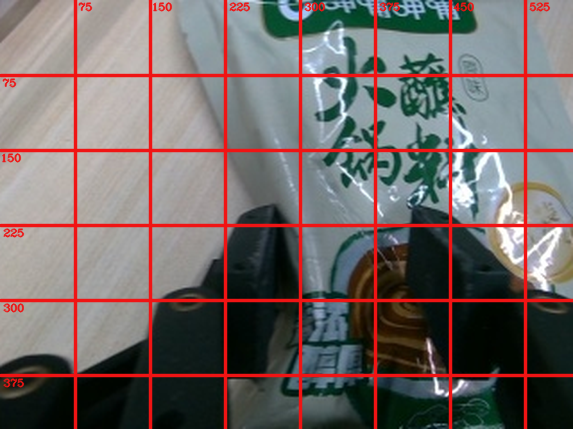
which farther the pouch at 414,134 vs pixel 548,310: The pouch at 414,134
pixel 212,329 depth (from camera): 61 mm
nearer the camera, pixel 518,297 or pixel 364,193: Pixel 518,297
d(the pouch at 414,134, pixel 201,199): 67 mm
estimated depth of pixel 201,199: 121 mm
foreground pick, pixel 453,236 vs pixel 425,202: Pixel 453,236
